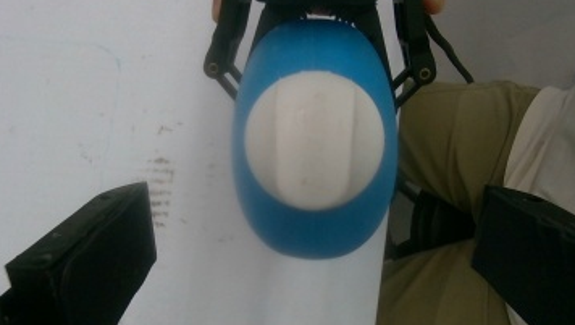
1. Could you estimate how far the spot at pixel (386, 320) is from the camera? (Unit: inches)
Estimated at 19.1 inches.
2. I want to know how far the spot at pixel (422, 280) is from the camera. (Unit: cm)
The depth is 49.8 centimeters.
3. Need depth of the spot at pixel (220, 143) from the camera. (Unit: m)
0.370 meters.
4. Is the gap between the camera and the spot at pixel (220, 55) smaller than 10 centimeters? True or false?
false
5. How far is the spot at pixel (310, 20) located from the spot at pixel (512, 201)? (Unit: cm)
~8.7 centimeters
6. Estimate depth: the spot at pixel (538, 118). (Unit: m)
Looks like 0.465 meters.
